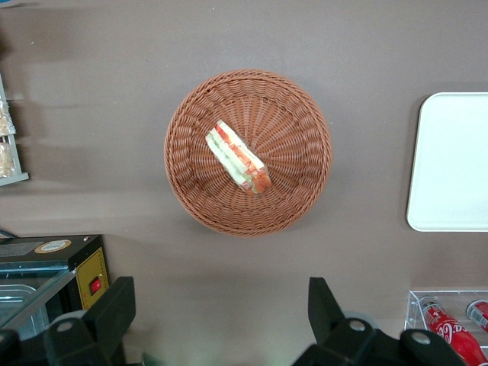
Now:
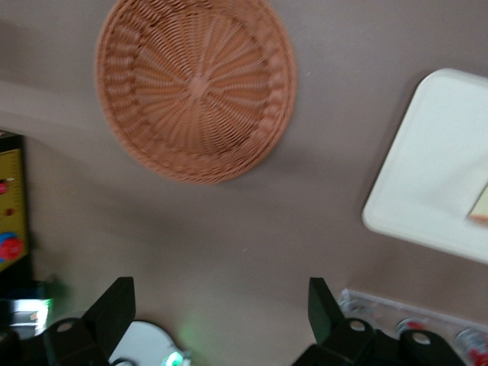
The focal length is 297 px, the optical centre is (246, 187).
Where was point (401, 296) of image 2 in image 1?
[462, 283]
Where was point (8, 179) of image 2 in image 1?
[99, 275]
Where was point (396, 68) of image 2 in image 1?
[400, 100]
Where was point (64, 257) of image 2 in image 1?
[152, 334]
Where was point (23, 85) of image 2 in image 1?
[97, 193]
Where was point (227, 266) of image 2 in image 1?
[302, 299]
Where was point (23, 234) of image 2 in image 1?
hidden
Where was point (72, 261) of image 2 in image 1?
[160, 336]
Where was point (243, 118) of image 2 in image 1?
[289, 170]
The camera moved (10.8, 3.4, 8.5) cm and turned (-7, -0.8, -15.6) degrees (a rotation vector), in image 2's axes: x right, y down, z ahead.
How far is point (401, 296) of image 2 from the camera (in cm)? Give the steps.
In image 1: (462, 283)
Lens distortion: small
With the camera's turn undone = (462, 283) rotated by (7, 0.8, 15.6) degrees = (431, 298)
Parallax in x = 431 - 401 = 30 px
Pixels from centre = 431 - 246 = 185 px
Depth = (focal length × move right - pixels from centre × move ahead) / parallax = (297 × 10.8 - 185 × 8.5) / 30 = (3207.6 - 1572.5) / 30 = 1635.1 / 30 = 54.5 cm
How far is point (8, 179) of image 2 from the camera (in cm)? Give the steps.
In image 1: (99, 275)
Lens distortion: small
With the camera's turn undone = (99, 275) rotated by (7, 0.8, 15.6) degrees = (94, 196)
Parallax in x = 94 - 8 = 86 px
Pixels from centre = 94 - 246 = -152 px
Depth = (focal length × move right - pixels from centre × move ahead) / parallax = (297 × 10.8 - (-152) × 8.5) / 86 = (3207.6 - (-1292)) / 86 = 4499.6 / 86 = 52.3 cm
